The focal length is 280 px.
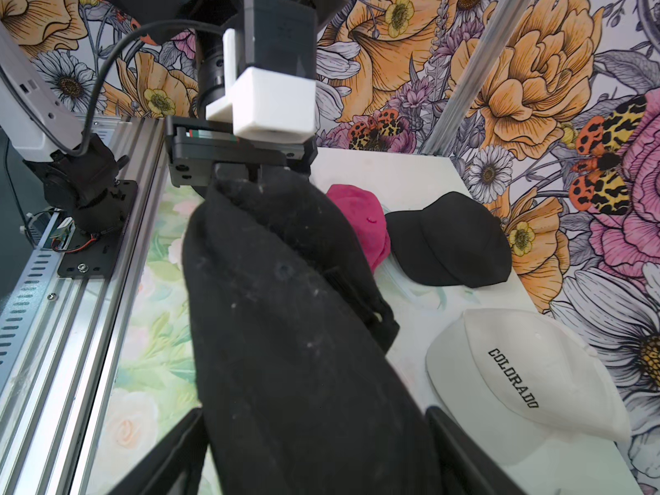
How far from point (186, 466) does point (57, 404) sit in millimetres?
386

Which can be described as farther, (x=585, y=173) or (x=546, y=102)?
(x=546, y=102)

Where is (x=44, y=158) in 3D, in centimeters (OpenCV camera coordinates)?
(-34.2, -9.9, 31.6)

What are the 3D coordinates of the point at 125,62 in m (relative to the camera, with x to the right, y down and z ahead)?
(-0.405, -0.341, 0.539)

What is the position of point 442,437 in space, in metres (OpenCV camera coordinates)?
(0.032, 0.050, 0.078)

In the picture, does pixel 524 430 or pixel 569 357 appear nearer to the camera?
pixel 569 357

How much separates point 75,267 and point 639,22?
85.8 centimetres

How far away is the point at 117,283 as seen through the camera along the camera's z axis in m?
0.40

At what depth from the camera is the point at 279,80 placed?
12.0 centimetres

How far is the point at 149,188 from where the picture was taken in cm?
51.1

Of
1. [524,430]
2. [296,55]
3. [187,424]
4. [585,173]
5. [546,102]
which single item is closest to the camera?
[187,424]

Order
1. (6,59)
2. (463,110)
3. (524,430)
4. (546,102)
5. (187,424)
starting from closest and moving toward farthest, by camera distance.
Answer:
(187,424) < (6,59) < (524,430) < (546,102) < (463,110)

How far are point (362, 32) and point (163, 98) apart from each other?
0.44 meters

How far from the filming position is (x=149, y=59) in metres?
0.54

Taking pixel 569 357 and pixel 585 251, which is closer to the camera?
pixel 569 357

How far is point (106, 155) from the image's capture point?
1.236ft

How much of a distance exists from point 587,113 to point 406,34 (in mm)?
348

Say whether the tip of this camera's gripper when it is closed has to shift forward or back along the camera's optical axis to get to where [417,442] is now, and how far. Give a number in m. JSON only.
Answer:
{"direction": "back", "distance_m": 0.025}

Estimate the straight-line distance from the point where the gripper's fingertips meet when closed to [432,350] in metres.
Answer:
0.41

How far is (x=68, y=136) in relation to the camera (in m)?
0.33

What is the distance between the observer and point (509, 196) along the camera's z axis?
60.2 centimetres

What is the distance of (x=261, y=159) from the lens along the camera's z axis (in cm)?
19.2

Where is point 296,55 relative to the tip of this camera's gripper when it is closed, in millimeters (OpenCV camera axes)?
(-10, -131, 29)

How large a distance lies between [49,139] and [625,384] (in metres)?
0.83

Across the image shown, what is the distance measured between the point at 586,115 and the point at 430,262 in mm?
316

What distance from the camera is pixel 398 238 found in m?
0.55

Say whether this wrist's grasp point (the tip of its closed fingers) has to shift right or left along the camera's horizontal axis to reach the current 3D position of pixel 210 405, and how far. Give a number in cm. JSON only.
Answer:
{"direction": "left", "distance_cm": 2.6}
